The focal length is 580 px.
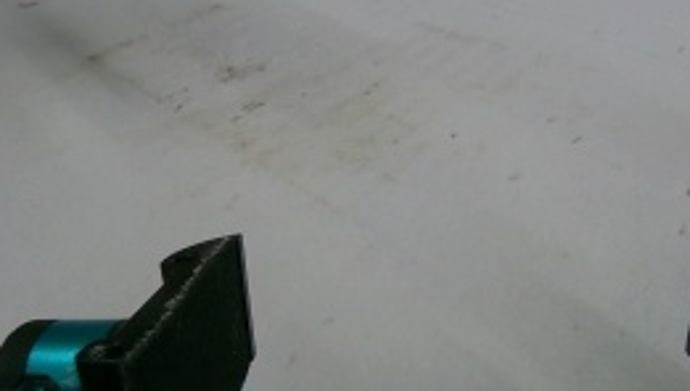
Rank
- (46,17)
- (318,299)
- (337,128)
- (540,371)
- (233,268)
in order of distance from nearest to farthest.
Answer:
(233,268), (540,371), (318,299), (337,128), (46,17)

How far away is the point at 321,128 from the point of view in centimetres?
22.4

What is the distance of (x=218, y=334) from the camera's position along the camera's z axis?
8.8 cm

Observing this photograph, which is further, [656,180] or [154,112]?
[154,112]

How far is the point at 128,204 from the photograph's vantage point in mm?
202

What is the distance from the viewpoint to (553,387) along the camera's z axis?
0.13 m

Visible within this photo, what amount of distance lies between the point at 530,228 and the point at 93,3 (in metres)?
0.28

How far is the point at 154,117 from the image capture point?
0.793ft

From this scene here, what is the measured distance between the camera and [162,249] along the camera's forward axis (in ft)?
0.60

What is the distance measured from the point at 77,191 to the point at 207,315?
14.5 centimetres

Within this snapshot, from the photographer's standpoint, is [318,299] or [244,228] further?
[244,228]

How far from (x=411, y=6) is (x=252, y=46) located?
84 millimetres

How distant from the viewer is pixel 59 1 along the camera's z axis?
0.35m

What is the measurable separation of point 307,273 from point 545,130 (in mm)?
104

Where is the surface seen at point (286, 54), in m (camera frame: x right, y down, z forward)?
(-0.026, -0.064, 0.273)

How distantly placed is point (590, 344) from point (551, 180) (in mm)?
65

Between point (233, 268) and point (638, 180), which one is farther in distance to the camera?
point (638, 180)

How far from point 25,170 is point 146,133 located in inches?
1.72

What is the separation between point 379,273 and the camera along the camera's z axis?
164mm

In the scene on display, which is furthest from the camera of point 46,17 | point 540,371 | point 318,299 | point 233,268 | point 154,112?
point 46,17

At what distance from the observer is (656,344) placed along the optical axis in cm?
13.4

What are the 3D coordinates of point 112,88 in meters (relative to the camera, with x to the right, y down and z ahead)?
(-0.099, -0.046, 0.264)

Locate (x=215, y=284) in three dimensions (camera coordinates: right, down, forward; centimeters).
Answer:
(-1.9, 1.4, 8.9)
